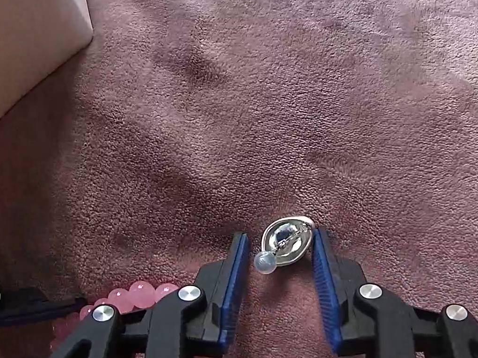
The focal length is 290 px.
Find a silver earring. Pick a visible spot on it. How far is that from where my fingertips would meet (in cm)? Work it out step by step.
Where the fingertips would meet: pixel (283, 244), depth ≈ 12.9 cm
Silver earring: pixel (285, 246), depth ≈ 10.9 cm
Forward = object depth - fingertip depth = 10.9 - 12.9 = -2.0 cm
Right of the fingertips ≈ 0.1 cm
Down from the fingertips ≈ -0.5 cm
Straight-line distance = sqrt(forward^2 + right^2 + down^2) = sqrt((-2.0)^2 + 0.1^2 + (-0.5)^2) = 2.1 cm
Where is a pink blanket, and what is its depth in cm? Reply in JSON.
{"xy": [374, 64], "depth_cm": 13.4}
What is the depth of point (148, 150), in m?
0.123
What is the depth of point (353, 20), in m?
0.144
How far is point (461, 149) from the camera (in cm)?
10.6
